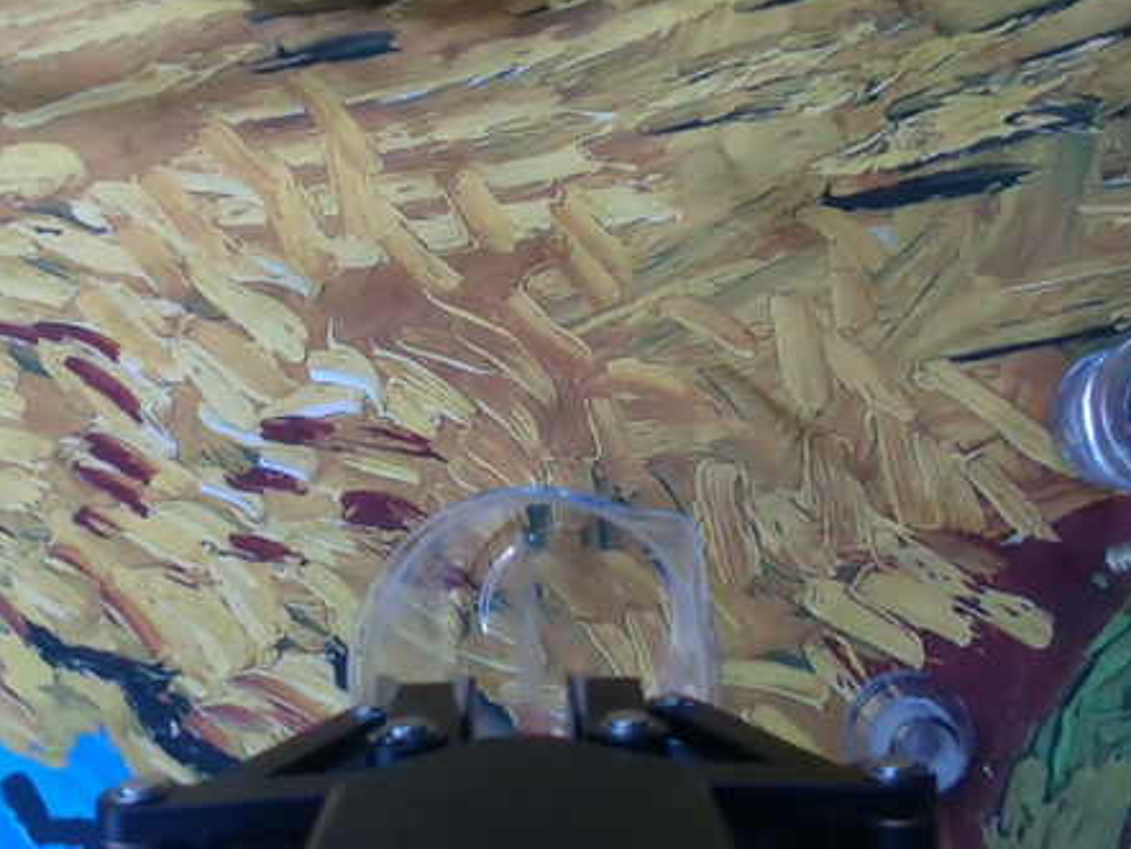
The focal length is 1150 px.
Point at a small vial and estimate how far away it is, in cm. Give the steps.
Position in the image: (907, 712)
Edges: (854, 705), (974, 747)
Apparent size = sqrt((974 - 854)^2 + (747 - 705)^2) = 127 px
True size ≈ 3.7 cm
Depth = focal length * true size / apparent size = 1150 * 3.7 / 127 = 33.5 cm
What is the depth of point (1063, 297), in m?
0.36
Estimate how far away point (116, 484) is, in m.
0.39
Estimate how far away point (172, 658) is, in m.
0.38
